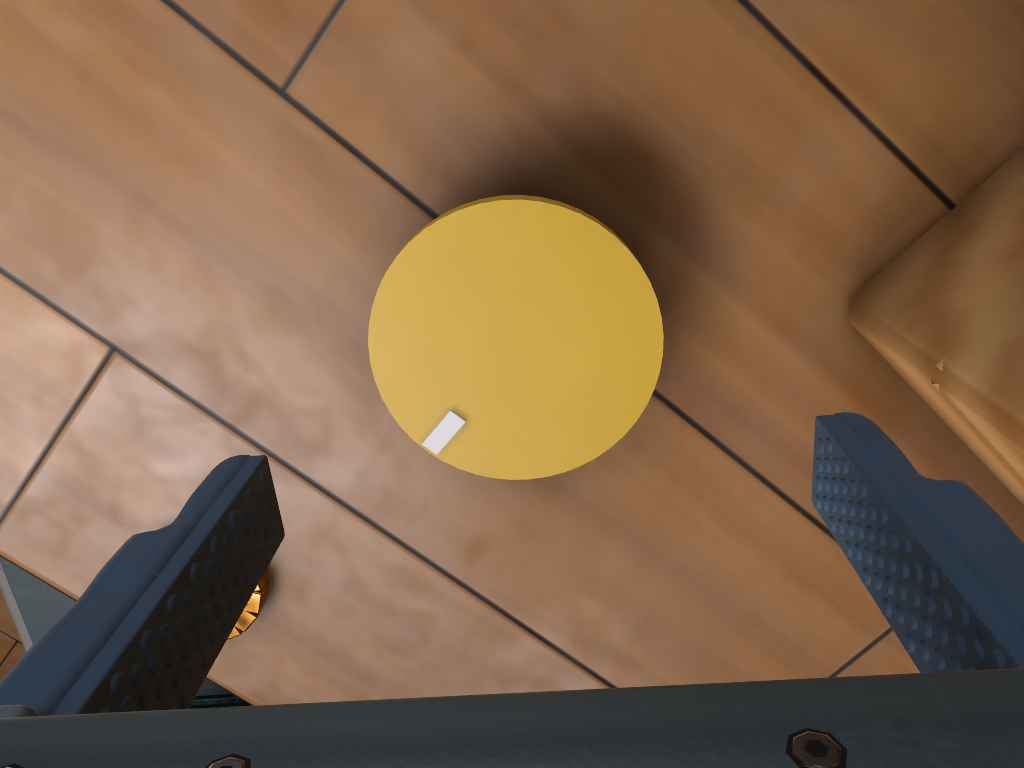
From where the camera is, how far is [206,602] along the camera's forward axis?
0.431 feet

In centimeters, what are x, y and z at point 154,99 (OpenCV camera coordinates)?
(-12.4, -9.9, 27.2)

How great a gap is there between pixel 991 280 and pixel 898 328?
0.030 meters

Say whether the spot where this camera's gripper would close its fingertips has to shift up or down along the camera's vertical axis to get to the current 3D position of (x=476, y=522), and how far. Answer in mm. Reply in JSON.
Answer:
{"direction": "down", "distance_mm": 39}

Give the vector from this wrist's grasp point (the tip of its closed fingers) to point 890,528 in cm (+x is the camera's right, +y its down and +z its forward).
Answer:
(5.4, 0.3, -4.0)

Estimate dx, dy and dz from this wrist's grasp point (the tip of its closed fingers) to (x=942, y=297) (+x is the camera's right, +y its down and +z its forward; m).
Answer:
(0.130, -0.047, 0.083)

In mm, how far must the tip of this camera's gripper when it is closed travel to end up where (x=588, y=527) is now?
176

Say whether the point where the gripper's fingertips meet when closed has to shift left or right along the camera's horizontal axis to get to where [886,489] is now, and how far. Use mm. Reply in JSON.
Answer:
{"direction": "right", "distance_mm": 55}

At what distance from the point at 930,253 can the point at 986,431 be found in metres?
0.081

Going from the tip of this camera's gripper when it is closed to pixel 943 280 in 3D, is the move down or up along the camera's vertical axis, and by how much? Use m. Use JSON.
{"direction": "up", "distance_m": 0.053}

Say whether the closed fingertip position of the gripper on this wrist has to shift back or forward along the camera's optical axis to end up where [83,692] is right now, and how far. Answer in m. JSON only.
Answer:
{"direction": "back", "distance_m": 0.063}

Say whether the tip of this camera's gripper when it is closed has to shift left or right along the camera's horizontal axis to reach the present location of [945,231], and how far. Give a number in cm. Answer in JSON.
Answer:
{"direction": "right", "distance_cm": 14.4}

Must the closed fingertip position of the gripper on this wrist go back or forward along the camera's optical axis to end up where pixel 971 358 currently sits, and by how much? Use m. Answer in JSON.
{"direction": "forward", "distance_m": 0.054}

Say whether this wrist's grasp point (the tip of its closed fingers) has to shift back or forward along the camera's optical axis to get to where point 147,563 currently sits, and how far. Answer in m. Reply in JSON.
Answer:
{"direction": "back", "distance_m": 0.038}

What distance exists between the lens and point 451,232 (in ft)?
0.809

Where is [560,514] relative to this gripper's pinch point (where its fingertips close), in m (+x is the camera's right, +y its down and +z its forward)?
(0.015, 0.035, 0.167)

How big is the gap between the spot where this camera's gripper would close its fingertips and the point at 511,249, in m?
0.106

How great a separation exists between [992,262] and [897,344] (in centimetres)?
3.6

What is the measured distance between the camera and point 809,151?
27.4 cm

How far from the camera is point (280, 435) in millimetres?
318
